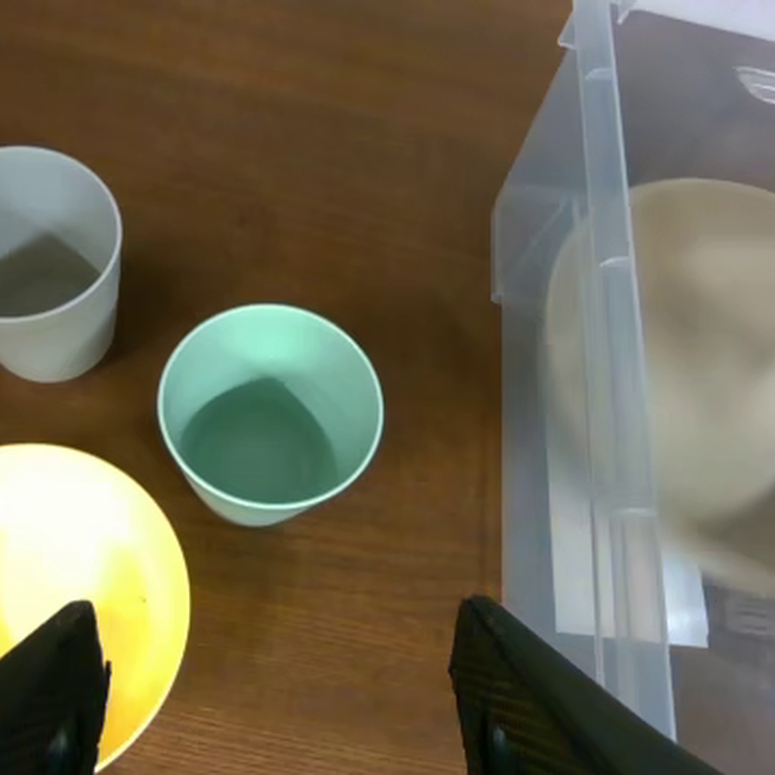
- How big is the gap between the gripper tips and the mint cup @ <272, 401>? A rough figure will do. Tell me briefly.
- The separation between the fingertips and the mint cup @ <272, 401> measures 9 inches.
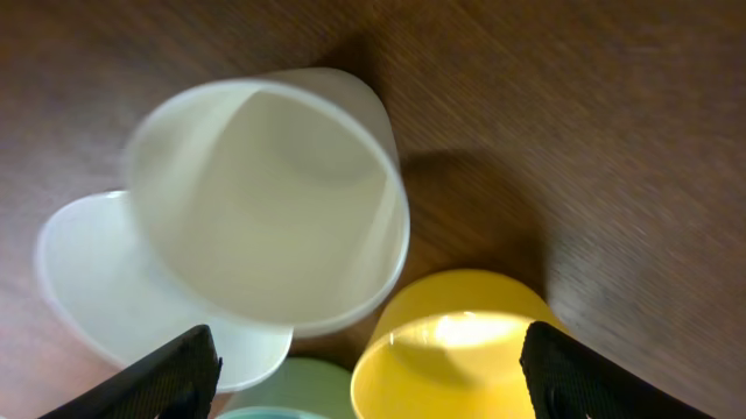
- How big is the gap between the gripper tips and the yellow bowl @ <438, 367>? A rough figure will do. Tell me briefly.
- The separation between the fingertips and the yellow bowl @ <438, 367> measures 6 inches.
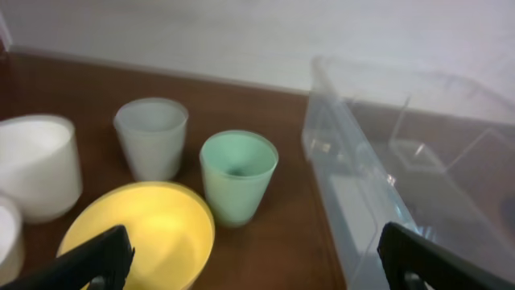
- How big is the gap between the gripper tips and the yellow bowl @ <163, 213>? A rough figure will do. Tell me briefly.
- The separation between the fingertips and the yellow bowl @ <163, 213> measures 8 inches.
